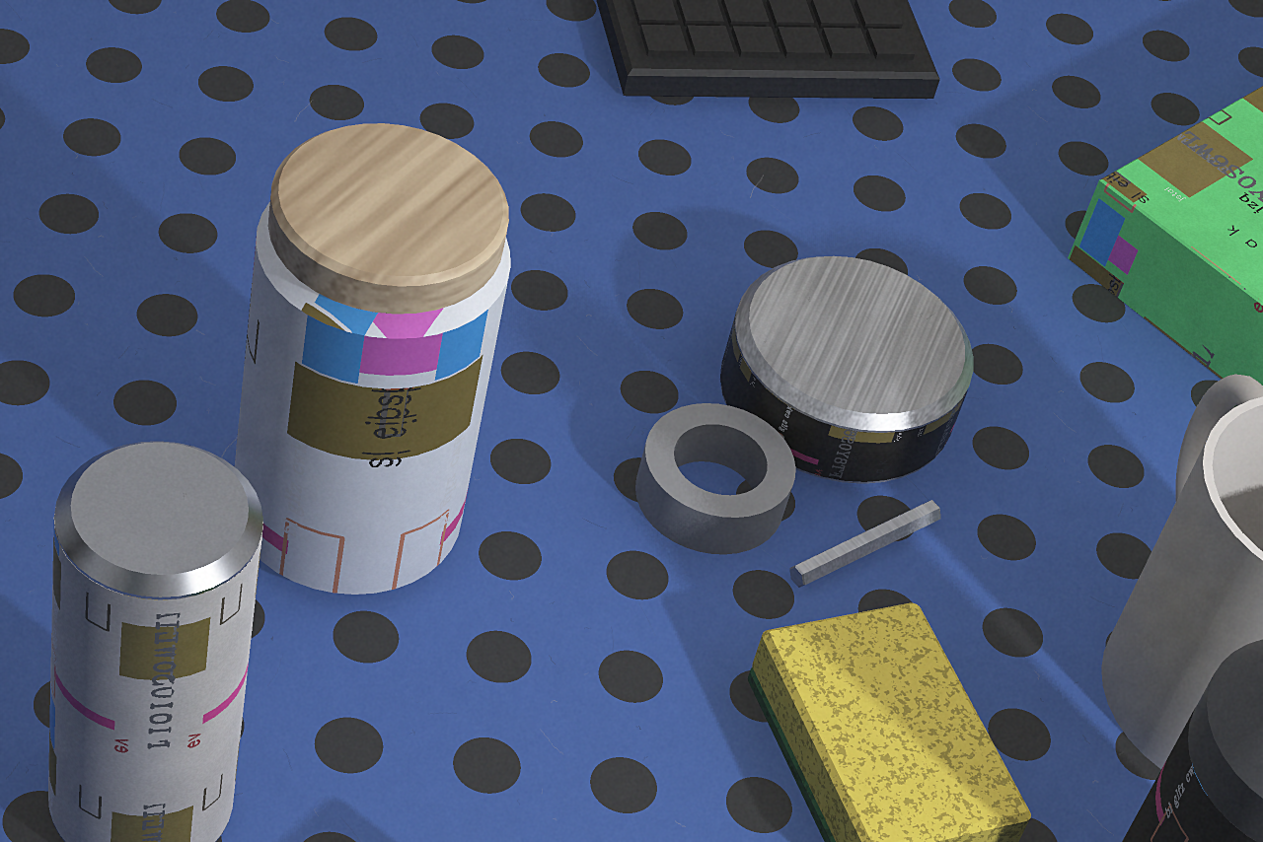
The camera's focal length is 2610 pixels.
In this picture, how far from the camera is the jar near x=370, y=353, in cm? Return JSON.
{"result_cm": 74.6}
How far into the scene is the can near x=150, y=643, counting from the camera, in cm? Return JSON.
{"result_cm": 66.7}
Work out how far the jar near x=370, y=353 is from the mug near x=1195, y=575. (in cm) Return JSON.
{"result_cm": 26.0}
Which object lies further away from the lens, point x=1261, y=38 or the mug near x=1195, y=575? Return JSON.
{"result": "point x=1261, y=38"}
How far is point x=1231, y=673 from me, looking through this camera, in cm? Return JSON.
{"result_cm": 71.6}
What's the camera depth reading for point x=13, y=404, in cm? Return JSON.
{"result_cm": 86.3}
Point x=507, y=39 — depth, in cm? Return JSON.
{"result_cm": 103.8}
If you stretched a string from point x=13, y=404 straight to the can near x=150, y=643, how long would it be, in cm? Return JSON.
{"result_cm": 22.0}
